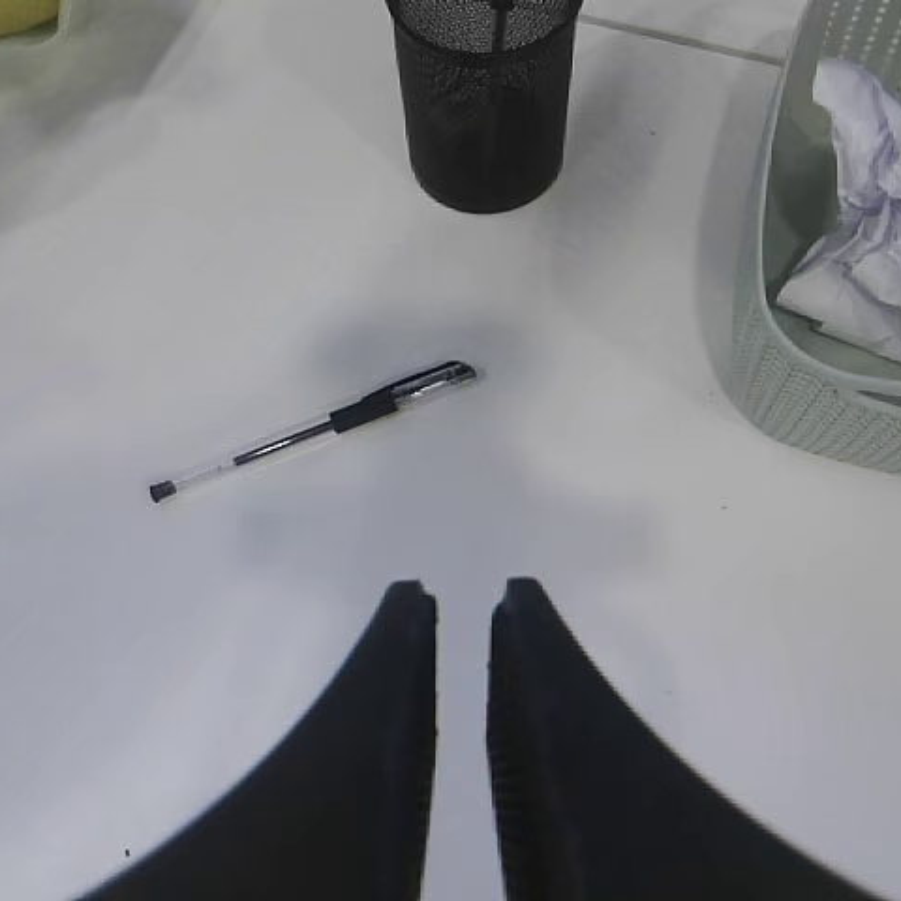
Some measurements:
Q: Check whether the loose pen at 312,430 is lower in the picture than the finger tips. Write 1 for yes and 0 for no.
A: 0.
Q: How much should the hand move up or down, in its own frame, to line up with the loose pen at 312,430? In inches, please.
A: The TCP, moving up or down in the gripper's own frame to center on the loose pen at 312,430, needs to go 4.1 inches down.
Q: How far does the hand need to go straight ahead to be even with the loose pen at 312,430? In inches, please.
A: The approach-axis offset between the TCP and the loose pen at 312,430 is 10.8 inches.
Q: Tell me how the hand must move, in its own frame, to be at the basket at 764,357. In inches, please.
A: In the end effector's own frame, reaching the basket at 764,357 takes a move of 4.7 inches to the right, 1.9 inches down and 8.5 inches forward.
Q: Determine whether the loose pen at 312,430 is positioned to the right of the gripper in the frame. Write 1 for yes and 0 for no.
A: 0
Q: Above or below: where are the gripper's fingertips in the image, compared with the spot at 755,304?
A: The gripper's fingertips appear below the spot at 755,304 in the image.
